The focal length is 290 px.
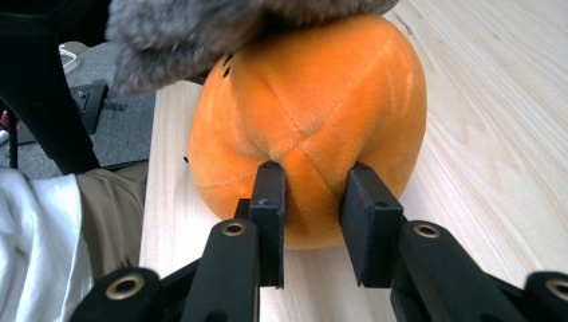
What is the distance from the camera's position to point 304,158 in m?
0.087

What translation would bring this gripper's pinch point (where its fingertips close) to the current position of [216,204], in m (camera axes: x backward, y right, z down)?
(-0.010, -0.037, 0.012)

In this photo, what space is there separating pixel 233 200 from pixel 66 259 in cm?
21.5

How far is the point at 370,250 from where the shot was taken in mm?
76

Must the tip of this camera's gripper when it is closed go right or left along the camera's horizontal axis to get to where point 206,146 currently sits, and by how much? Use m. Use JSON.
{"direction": "left", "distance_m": 0.040}

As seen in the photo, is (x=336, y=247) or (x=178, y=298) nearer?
(x=178, y=298)

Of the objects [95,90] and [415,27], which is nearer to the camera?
[415,27]

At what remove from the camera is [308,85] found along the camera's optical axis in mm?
87

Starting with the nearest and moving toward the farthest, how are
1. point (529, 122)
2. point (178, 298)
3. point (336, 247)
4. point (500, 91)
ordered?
point (178, 298)
point (336, 247)
point (529, 122)
point (500, 91)

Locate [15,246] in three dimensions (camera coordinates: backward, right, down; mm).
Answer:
(-219, -203, 64)

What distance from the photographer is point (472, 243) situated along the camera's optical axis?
173 millimetres

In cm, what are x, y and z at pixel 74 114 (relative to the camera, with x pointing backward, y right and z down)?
(-39.6, -28.7, -6.3)

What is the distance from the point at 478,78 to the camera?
261 millimetres

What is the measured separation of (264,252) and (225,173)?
0.041 metres

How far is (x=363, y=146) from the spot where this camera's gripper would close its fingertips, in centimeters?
2.8

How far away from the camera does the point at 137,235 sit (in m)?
0.281

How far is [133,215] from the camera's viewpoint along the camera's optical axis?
0.288 metres

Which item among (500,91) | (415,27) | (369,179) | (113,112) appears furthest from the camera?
(113,112)

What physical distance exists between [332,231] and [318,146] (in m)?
0.034

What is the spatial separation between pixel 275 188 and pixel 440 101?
22.0cm

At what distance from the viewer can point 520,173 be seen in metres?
0.200

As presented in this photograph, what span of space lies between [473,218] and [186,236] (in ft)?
0.591

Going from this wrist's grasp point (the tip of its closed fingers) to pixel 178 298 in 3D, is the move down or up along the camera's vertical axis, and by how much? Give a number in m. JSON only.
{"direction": "down", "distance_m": 0.023}

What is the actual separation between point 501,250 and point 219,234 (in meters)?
0.179

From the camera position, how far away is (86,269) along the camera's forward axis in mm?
245

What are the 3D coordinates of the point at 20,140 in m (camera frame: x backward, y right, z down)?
(-1.113, -1.012, -0.080)

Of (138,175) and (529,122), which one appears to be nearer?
(529,122)
